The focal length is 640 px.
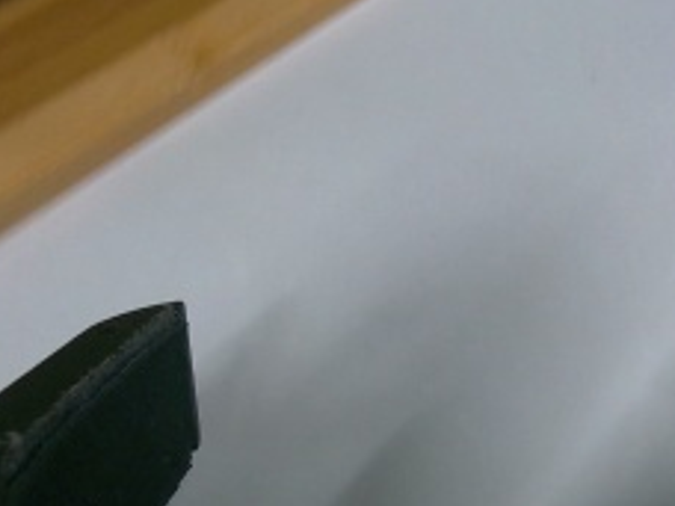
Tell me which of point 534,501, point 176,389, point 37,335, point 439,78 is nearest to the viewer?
point 176,389

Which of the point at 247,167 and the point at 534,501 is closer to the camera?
the point at 534,501

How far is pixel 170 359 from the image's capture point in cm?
8.5

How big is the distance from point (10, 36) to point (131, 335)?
157 millimetres

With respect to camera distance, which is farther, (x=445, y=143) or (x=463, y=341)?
(x=445, y=143)

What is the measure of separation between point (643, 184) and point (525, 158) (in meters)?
0.031

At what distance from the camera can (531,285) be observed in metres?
0.142

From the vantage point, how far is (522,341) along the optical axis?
135mm

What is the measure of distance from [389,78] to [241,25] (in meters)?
0.043

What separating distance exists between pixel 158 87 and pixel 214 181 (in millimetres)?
30

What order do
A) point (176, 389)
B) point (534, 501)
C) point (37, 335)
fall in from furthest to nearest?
point (37, 335)
point (534, 501)
point (176, 389)

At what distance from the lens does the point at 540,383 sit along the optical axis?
0.130m

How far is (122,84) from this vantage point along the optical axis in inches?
7.03

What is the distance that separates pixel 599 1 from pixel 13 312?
0.588 feet

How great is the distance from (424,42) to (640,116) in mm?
65

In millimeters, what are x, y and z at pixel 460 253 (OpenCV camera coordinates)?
(29, 0, 149)

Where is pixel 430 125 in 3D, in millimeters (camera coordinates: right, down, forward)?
(25, -34, 170)

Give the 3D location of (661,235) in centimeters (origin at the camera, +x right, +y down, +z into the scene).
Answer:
(7.7, -0.4, 14.4)

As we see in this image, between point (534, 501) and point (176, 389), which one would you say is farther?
point (534, 501)

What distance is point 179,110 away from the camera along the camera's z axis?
18.1 centimetres

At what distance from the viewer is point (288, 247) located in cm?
15.6

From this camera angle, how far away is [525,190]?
0.511 feet

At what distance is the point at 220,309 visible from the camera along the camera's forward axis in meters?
0.150
